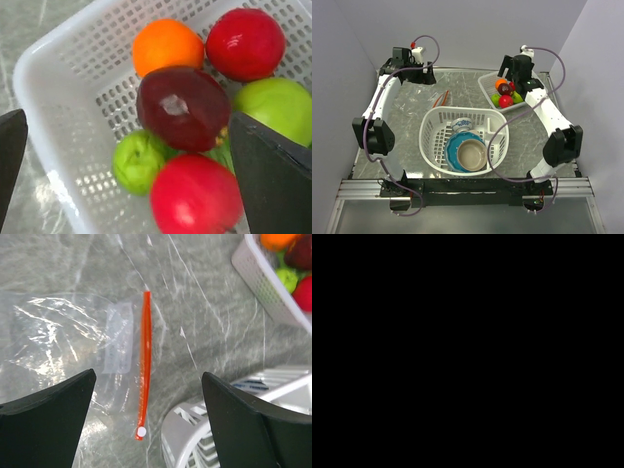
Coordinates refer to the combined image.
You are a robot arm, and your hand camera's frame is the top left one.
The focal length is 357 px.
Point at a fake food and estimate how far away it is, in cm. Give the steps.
Pixel: (199, 124)
Edge pixels: (141, 82), (223, 128)
Size in pixels = sqrt((223 - 141)**2 + (128 - 82)**2) = 94 px
Real size ~ 8.1 cm
Depth = focal length * real size / size in pixels = 357 * 8.1 / 94 = 30.8 cm
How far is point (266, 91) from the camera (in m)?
0.325
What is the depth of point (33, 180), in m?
0.427
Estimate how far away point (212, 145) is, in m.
0.293
